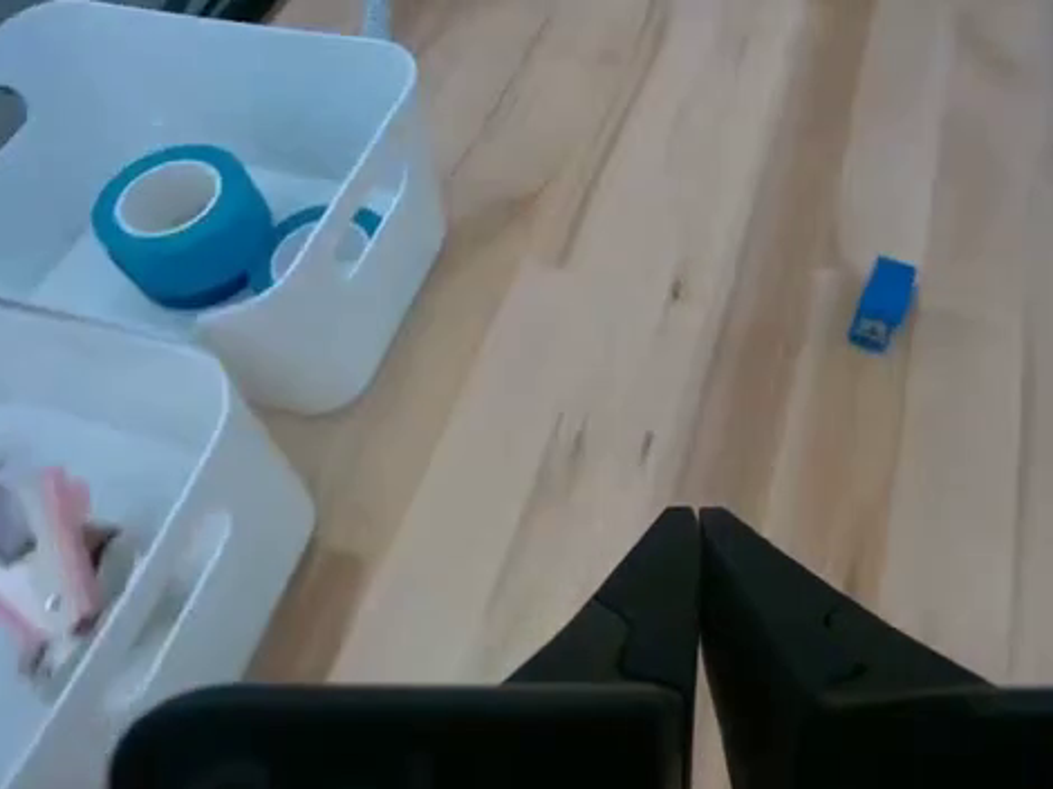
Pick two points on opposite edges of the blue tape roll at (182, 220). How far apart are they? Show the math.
Physical span: about 6.0 cm
Edge pixels: (120, 268), (253, 185)
Apparent span = sqrt((253 - 120)^2 + (268 - 185)^2) = 157 px
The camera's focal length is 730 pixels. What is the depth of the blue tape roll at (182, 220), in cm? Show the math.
Distance from the camera = focal length * physical span / apparent span = 730 * 6.0 / 157 = 27.9 cm
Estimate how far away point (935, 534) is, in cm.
26.0
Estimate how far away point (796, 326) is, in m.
0.308
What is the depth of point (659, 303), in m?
0.317
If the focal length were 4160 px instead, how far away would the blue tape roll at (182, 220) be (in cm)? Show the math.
Distance from the camera = focal length * physical span / apparent span = 4160 * 6.0 / 157 = 159.0 cm
